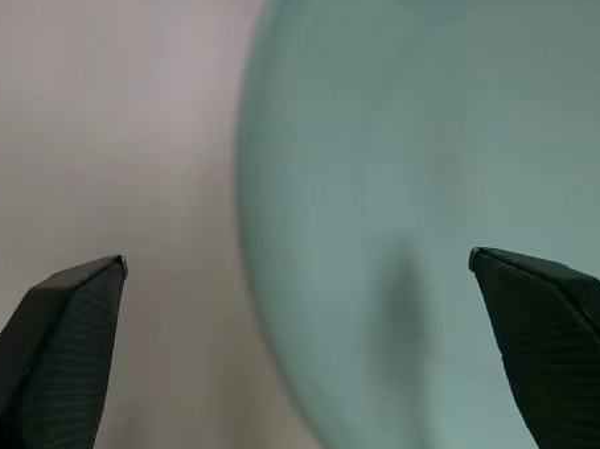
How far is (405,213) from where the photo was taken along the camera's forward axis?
12.7cm

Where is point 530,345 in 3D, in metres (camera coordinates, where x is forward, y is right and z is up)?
(0.090, 0.038, -0.020)

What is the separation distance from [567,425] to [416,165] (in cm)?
6.7

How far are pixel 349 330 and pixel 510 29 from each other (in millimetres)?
86

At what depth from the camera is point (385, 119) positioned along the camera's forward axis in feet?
0.414

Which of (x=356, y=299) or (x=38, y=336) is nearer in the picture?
(x=38, y=336)

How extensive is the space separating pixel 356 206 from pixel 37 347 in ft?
0.256

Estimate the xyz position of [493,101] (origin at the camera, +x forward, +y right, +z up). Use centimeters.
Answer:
(13.5, 4.8, 3.1)

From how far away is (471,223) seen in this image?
131 mm

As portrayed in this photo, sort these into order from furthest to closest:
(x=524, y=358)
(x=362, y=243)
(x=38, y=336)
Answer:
(x=362, y=243), (x=524, y=358), (x=38, y=336)

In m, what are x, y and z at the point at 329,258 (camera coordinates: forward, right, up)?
(0.121, 0.007, -0.008)

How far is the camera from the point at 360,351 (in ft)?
0.399

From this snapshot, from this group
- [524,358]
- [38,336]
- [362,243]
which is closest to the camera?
[38,336]

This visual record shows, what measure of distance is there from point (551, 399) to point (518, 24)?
9.5 cm

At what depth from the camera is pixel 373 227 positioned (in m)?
0.124

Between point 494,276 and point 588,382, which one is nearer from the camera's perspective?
point 588,382

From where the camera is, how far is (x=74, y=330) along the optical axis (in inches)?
2.92

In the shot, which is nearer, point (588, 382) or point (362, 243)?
point (588, 382)

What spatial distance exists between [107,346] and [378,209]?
68 millimetres

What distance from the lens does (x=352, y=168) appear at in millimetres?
123

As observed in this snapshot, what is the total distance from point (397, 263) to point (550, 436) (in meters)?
0.050

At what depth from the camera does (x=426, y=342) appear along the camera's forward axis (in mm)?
125

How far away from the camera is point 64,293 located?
74 millimetres
